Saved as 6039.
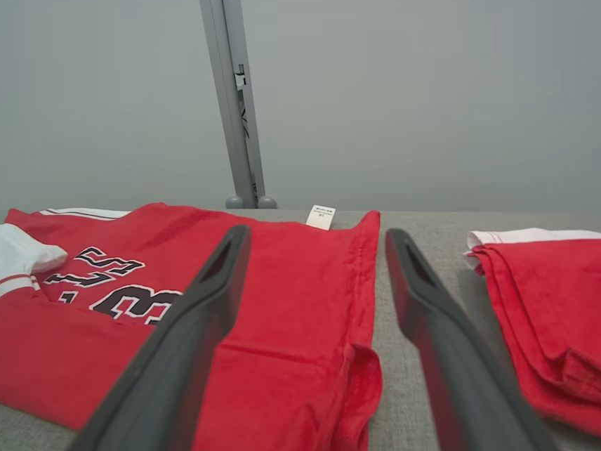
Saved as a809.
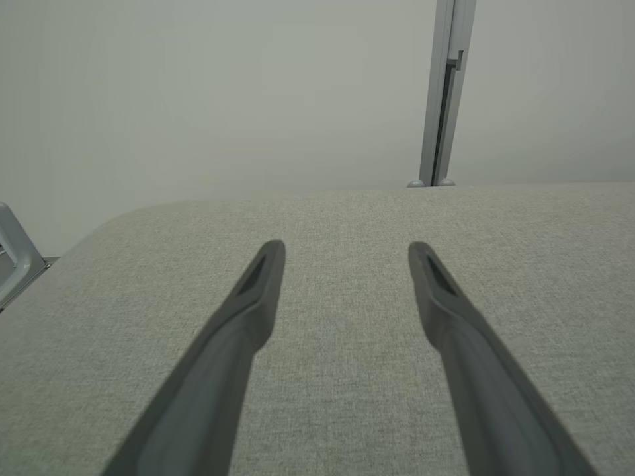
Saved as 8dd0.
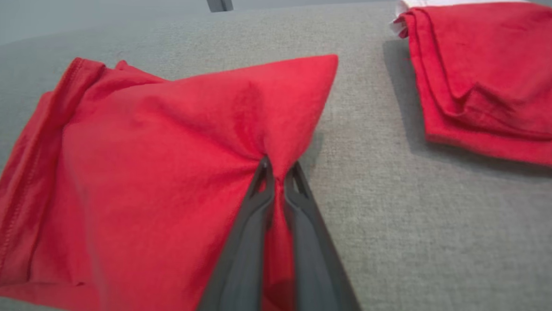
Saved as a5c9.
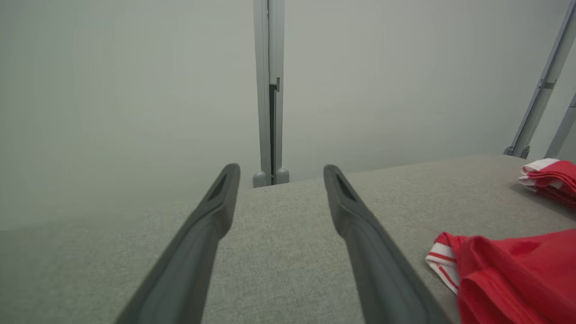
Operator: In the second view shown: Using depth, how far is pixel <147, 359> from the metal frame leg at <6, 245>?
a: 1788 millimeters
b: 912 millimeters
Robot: b
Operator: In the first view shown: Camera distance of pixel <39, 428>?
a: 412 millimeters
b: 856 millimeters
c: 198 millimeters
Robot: c
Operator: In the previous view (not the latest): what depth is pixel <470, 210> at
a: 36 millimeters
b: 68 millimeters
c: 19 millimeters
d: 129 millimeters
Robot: d
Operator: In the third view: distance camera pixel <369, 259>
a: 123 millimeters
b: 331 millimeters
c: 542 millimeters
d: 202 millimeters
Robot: a
